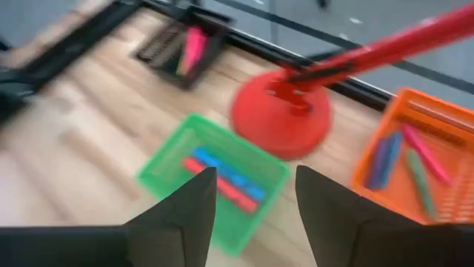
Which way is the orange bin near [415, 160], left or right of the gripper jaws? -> right
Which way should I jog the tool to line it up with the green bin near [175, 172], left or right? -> left
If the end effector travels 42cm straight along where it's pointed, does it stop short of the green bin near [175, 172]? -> no
